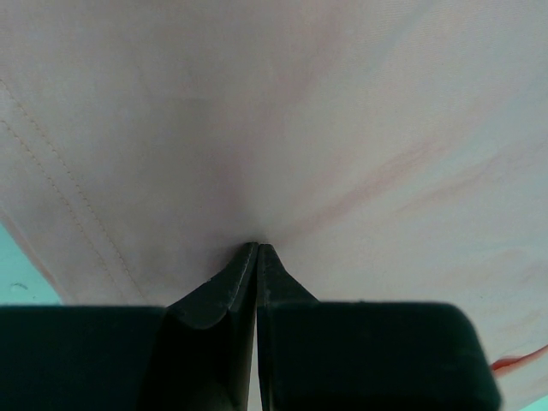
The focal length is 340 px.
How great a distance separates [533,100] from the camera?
5.82 inches

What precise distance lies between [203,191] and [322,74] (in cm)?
6.1

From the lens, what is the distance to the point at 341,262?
0.537 ft

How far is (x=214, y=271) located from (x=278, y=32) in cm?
9.6

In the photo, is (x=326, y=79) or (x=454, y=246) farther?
(x=454, y=246)

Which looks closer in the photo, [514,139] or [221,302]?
[221,302]

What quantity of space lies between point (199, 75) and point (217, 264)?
76 millimetres

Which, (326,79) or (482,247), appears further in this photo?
(482,247)

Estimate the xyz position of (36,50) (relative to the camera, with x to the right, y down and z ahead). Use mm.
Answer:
(-67, -46, 95)

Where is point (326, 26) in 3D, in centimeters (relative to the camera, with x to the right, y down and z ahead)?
(1.9, -6.2, 11.2)

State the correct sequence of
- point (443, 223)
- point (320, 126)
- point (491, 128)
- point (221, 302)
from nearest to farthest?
point (221, 302)
point (320, 126)
point (491, 128)
point (443, 223)

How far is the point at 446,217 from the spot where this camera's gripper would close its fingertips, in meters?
0.10

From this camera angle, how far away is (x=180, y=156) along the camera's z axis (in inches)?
4.69

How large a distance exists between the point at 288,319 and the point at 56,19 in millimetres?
108

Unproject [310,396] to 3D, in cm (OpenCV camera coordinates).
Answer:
(0.3, 1.6, 2.9)

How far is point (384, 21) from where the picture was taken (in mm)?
116

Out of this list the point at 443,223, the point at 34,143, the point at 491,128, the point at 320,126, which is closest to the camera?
the point at 34,143

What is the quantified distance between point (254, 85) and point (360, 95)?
4.1 centimetres

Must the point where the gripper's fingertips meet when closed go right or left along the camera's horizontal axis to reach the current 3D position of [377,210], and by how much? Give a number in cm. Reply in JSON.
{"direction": "right", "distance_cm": 5.5}

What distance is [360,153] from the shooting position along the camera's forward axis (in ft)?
0.45

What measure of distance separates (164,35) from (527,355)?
328 mm

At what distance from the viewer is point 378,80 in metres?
0.12

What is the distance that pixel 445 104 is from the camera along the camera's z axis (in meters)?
0.14

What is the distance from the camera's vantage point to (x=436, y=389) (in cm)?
2.9

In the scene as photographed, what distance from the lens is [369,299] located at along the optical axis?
0.18 m

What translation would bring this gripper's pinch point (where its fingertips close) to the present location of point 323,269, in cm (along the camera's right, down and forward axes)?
(3.1, 1.2, 1.3)

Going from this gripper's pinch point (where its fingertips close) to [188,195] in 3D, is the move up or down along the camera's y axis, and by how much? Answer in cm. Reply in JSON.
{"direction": "up", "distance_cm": 2.3}
